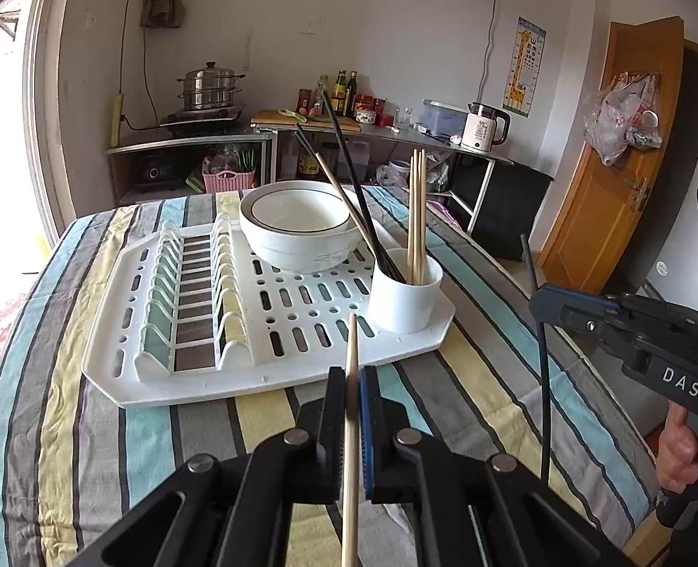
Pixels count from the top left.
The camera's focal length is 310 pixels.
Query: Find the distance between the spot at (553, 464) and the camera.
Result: Looks like 20.7 cm.
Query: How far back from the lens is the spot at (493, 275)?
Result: 44.6 cm.
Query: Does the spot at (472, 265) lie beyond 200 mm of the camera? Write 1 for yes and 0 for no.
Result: 1
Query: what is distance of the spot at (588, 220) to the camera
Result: 141.2 cm or so.
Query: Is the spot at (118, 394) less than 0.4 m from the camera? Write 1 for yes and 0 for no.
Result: 1
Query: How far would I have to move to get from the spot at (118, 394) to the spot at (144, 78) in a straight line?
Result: Close to 160.2 cm.
